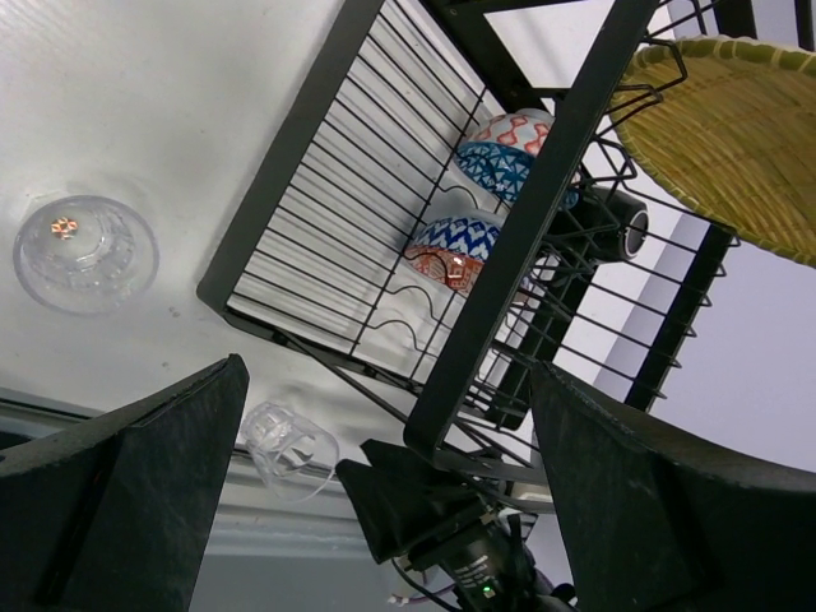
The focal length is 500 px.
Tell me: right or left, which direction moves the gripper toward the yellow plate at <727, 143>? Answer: Right
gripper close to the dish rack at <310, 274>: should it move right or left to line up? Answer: Left
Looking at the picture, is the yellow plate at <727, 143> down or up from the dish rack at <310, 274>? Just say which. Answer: Up
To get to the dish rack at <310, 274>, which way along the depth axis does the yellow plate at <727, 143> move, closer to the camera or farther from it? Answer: Farther
